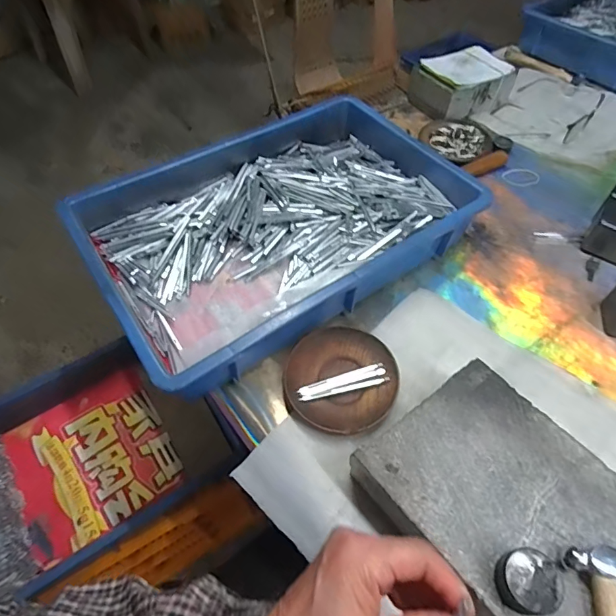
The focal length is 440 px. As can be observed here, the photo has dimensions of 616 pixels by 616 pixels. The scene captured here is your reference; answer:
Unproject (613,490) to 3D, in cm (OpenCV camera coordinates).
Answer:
(23.8, 14.2, 34.2)

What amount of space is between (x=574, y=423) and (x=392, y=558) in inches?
11.32

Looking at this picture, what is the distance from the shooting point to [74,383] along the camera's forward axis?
73.2 centimetres

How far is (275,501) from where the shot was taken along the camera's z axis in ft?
1.312

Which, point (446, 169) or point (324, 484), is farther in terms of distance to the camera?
point (446, 169)

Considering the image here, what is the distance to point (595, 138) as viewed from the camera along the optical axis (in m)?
0.711

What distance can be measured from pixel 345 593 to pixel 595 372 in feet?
1.237

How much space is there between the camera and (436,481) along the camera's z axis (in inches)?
13.67

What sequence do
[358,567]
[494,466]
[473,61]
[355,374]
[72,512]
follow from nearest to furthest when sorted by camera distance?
1. [358,567]
2. [494,466]
3. [355,374]
4. [72,512]
5. [473,61]

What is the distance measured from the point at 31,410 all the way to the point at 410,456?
2.072ft

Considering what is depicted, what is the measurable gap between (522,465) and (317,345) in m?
0.218

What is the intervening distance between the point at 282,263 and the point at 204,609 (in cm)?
36.8

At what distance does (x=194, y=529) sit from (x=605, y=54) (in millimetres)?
1104

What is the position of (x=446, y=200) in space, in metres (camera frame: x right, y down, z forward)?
(0.180, -0.140, 0.569)

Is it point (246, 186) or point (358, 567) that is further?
point (246, 186)

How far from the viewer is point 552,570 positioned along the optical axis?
0.962 feet

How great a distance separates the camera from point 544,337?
0.490m

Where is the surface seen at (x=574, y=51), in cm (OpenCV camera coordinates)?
(50.1, -48.2, 82.6)

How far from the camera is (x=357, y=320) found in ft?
1.653

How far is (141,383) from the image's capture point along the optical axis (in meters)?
0.741

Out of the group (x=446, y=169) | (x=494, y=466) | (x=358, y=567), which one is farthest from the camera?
(x=446, y=169)

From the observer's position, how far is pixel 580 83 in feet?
2.662
